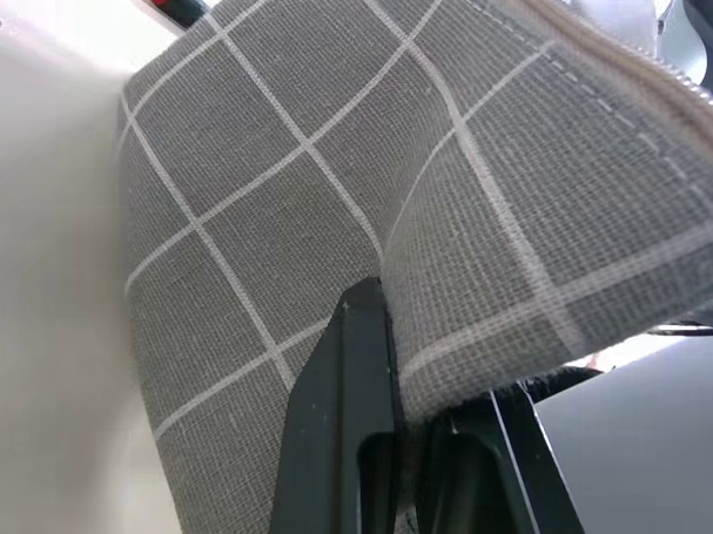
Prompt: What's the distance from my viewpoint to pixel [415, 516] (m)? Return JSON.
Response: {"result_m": 0.068}

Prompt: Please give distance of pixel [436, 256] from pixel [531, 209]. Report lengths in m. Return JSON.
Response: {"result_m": 0.014}

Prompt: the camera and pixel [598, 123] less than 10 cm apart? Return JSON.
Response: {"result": true}

